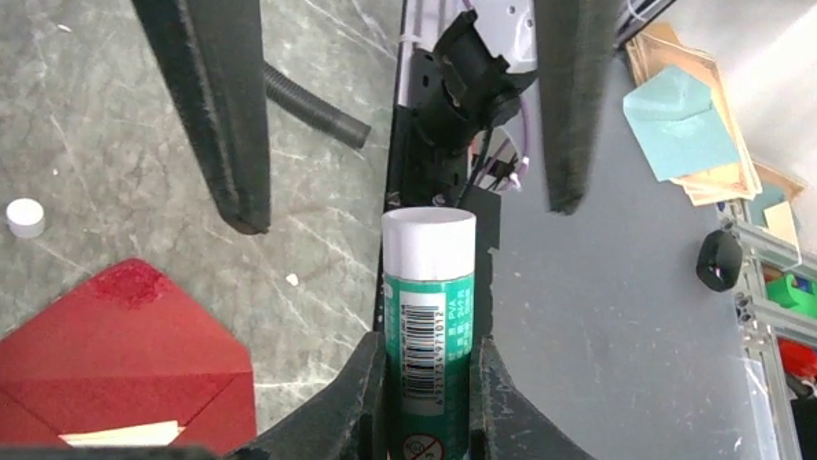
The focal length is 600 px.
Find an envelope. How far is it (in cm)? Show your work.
Position in the image: (122, 360)
Edge pixels: (109, 428), (113, 266)
Apparent size = √((113 − 109)² + (428 − 266)²) = 162 px
True size ≈ 10.7 cm
Depth = focal length × true size / apparent size = 600 × 10.7 / 162 = 39.6 cm
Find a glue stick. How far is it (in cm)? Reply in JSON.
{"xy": [429, 234], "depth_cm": 11.5}
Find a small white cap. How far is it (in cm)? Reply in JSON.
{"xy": [25, 212], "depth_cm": 38.4}
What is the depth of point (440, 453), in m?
0.078
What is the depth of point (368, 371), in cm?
11.3
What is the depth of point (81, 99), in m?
0.449
